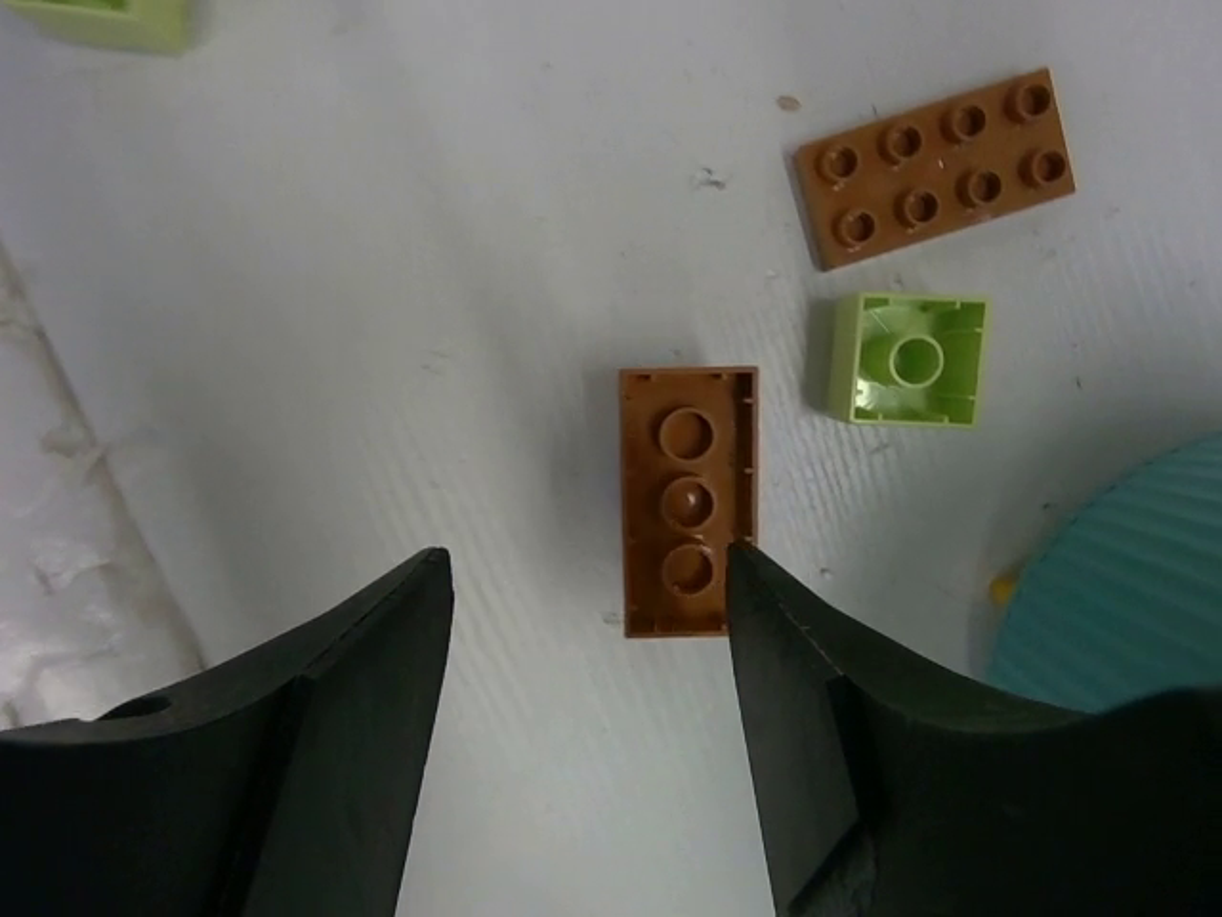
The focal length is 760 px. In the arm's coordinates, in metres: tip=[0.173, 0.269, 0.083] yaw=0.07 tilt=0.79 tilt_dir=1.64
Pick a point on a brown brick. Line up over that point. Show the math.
Brown brick: pixel (688, 497)
Where the gripper would land: (595, 516)
Gap right in the picture: about 0.023 m
Gap up in the picture: about 0.008 m
Picture right, in the arm's axes = (cos(yaw), sin(yaw)) = (cos(0.07), sin(0.07)) = (0.998, 0.070)
Picture up, in the arm's axes = (-sin(yaw), cos(yaw)) = (-0.070, 0.998)
Move = gap right * picture right + gap up * picture up = 0.023 * (0.998, 0.070) + 0.008 * (-0.070, 0.998) = (0.022, 0.010) m
Goal = tip + move = (0.173, 0.269) + (0.022, 0.010) = (0.195, 0.279) m
Length of the move = sqrt(0.022^2 + 0.010^2) = 0.024 m
Lined up already (within 0.02 m)? 0.024 >= 0.02, so no
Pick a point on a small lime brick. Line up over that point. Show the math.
Small lime brick: pixel (911, 356)
Where the gripper would land: (595, 516)
Gap right in the picture: about 0.078 m
Gap up in the picture: about 0.042 m
Picture right, in the arm's axes = (cos(yaw), sin(yaw)) = (cos(0.07), sin(0.07)) = (0.998, 0.070)
Picture up, in the arm's axes = (-sin(yaw), cos(yaw)) = (-0.070, 0.998)
Move = gap right * picture right + gap up * picture up = 0.078 * (0.998, 0.070) + 0.042 * (-0.070, 0.998) = (0.075, 0.047) m
Goal = tip + move = (0.173, 0.269) + (0.075, 0.047) = (0.248, 0.316) m
Length of the move = sqrt(0.075^2 + 0.047^2) = 0.089 m
Lined up already (within 0.02 m)? 0.089 >= 0.02, so no
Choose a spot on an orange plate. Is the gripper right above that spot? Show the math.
Orange plate: pixel (936, 170)
Where the gripper would land: (595, 516)
Gap right in the picture: about 0.085 m
Gap up in the picture: about 0.087 m
Picture right, in the arm's axes = (cos(yaw), sin(yaw)) = (cos(0.07), sin(0.07)) = (0.998, 0.070)
Picture up, in the arm's axes = (-sin(yaw), cos(yaw)) = (-0.070, 0.998)
Move = gap right * picture right + gap up * picture up = 0.085 * (0.998, 0.070) + 0.087 * (-0.070, 0.998) = (0.079, 0.093) m
Goal = tip + move = (0.173, 0.269) + (0.079, 0.093) = (0.252, 0.362) m
Length of the move = sqrt(0.079^2 + 0.093^2) = 0.122 m
Lined up (within 0.02 m)? 0.122 >= 0.02, so no
